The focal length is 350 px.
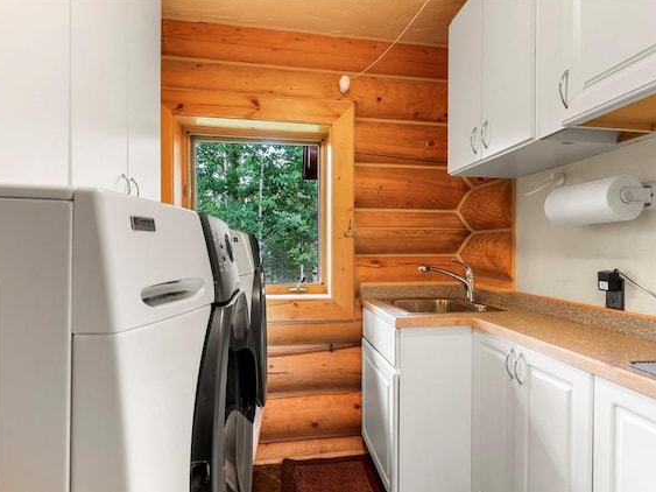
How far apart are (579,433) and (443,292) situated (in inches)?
48.3

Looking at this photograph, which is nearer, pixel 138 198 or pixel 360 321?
pixel 138 198

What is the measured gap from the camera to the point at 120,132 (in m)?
1.17

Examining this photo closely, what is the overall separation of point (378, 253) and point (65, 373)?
73.7 inches

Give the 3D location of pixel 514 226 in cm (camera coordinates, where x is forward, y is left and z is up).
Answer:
(188, -102, 10)

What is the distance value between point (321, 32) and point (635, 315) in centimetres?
203

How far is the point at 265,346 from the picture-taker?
5.29 ft

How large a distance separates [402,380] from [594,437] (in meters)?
0.68

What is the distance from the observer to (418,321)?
1447 mm

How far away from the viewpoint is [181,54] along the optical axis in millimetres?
1942

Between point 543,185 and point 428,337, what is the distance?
93 centimetres

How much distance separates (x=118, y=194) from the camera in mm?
357

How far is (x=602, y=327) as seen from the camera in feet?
4.25

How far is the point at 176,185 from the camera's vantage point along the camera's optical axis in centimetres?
199

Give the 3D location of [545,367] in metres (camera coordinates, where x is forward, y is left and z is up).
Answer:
(1.06, -0.68, -0.38)

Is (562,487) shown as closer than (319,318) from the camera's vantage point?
Yes

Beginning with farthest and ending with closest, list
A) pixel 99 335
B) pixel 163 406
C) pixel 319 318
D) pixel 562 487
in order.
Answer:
pixel 319 318, pixel 562 487, pixel 163 406, pixel 99 335

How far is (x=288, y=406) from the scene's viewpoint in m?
2.05

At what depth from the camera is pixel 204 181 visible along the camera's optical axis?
2.21 meters

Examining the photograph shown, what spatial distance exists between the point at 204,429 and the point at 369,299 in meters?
1.63

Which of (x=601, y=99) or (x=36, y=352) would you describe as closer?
(x=36, y=352)

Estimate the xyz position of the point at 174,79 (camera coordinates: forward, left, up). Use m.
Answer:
(1.94, 0.83, 0.90)

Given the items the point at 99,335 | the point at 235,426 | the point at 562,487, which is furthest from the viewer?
the point at 562,487
